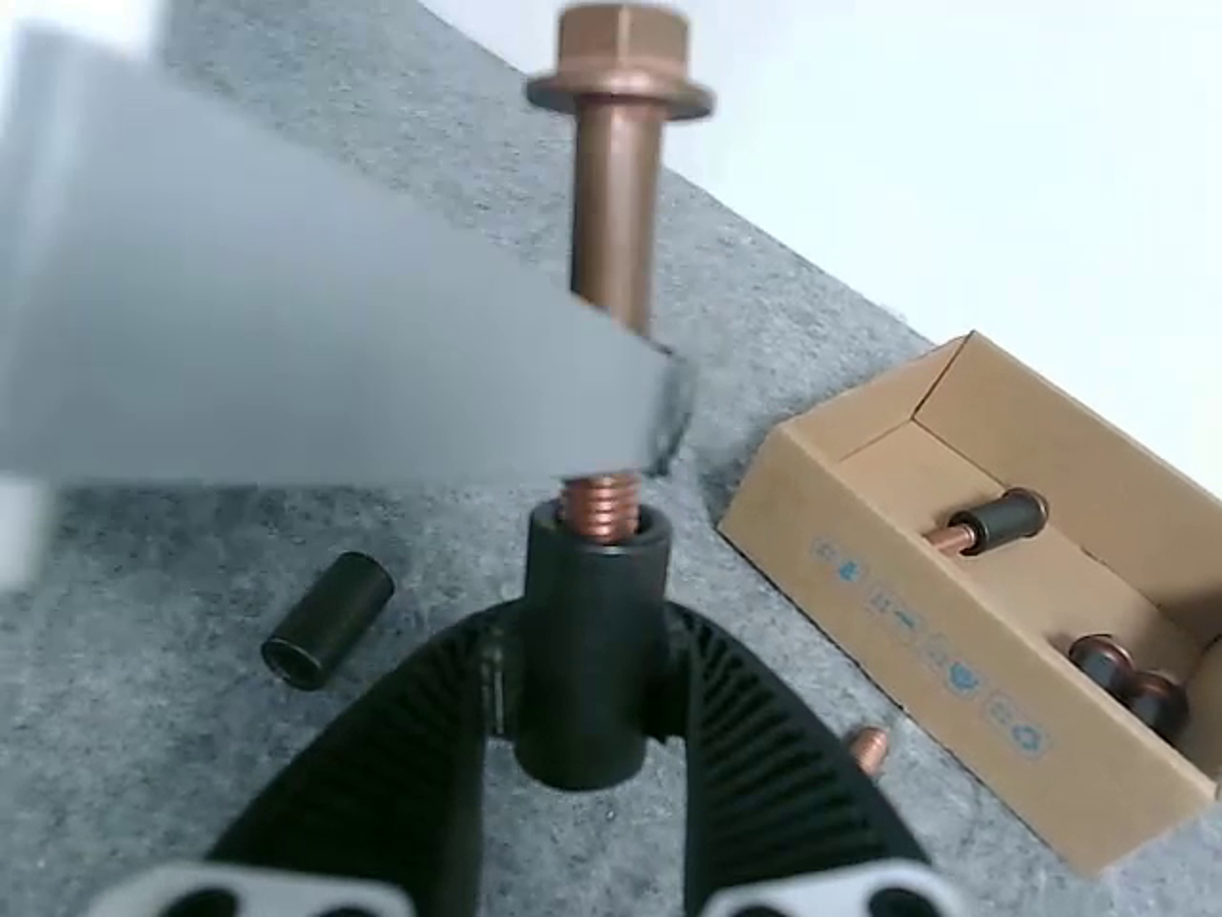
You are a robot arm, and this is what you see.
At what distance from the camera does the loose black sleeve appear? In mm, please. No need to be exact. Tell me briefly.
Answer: Around 218 mm.
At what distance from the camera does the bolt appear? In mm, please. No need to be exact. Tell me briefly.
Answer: Around 94 mm.
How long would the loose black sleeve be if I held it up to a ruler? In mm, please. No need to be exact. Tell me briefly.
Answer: 37 mm.
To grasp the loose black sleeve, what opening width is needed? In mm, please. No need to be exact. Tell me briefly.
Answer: 18 mm
